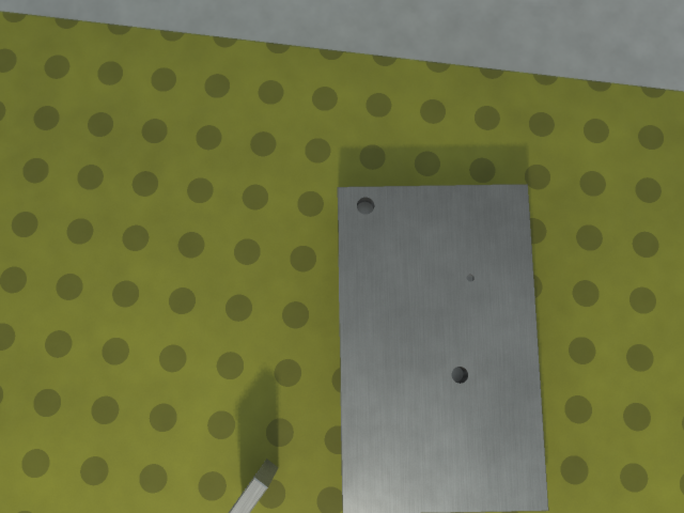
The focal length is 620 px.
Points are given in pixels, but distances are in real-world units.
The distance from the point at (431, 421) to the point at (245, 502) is 0.13 metres.
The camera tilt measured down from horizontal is 81 deg.
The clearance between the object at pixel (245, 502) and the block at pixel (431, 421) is 0.04 metres.
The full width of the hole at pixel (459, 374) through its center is 0.01 metres.
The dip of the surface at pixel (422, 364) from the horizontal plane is 0 deg.
